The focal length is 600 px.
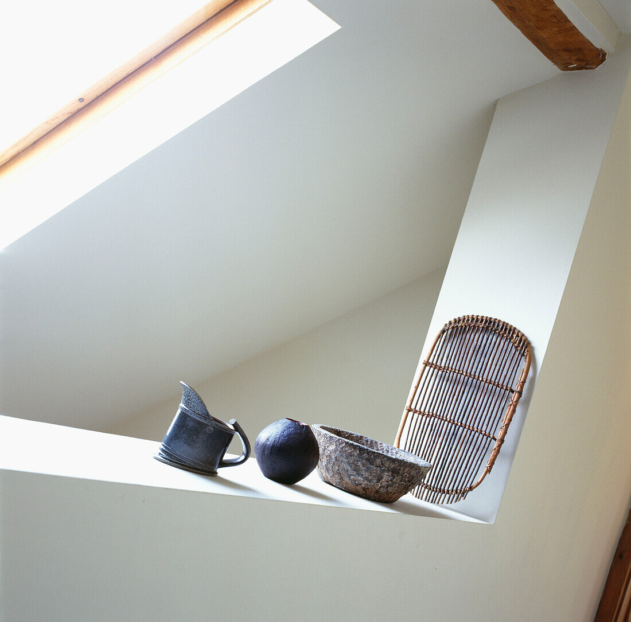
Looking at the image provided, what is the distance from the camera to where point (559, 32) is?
1.78 meters

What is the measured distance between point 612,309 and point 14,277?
81.0 inches

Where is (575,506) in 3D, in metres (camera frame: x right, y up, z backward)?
(0.90, -0.67, -2.07)

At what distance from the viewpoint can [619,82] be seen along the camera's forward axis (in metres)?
1.84

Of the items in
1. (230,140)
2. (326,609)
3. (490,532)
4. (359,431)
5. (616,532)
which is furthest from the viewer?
(359,431)

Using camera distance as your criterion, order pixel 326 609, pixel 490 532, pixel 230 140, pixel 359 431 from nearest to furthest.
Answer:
pixel 326 609
pixel 490 532
pixel 230 140
pixel 359 431

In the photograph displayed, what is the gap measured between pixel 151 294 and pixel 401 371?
1.65 metres

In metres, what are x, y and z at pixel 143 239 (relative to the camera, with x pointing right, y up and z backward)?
(-0.63, 0.26, -2.20)

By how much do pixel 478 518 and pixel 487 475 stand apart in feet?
0.39

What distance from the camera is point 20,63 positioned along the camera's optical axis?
1639mm

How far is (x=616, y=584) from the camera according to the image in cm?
263

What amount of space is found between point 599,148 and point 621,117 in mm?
150

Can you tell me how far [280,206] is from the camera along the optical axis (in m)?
2.35

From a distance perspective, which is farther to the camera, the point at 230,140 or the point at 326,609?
the point at 230,140

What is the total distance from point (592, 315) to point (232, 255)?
139 centimetres

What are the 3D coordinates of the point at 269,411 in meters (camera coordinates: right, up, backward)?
(-0.28, -0.60, -3.62)

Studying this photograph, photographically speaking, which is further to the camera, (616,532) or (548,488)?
(616,532)

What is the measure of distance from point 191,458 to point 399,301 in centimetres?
264

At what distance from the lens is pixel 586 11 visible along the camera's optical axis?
1.74 meters

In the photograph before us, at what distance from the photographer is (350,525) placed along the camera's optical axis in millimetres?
1209

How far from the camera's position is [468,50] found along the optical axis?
193 cm

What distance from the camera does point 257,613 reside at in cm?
104
